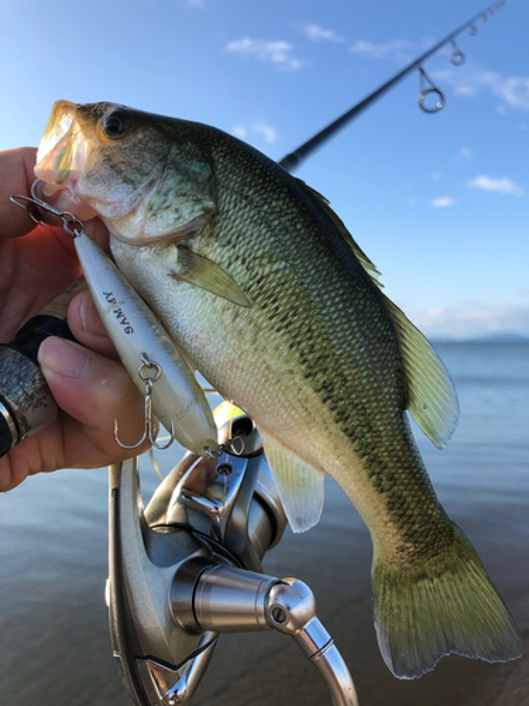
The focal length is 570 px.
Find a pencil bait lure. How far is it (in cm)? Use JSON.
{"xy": [138, 343], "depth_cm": 19.3}
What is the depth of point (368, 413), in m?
0.219
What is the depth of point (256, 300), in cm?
21.1
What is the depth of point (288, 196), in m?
0.224
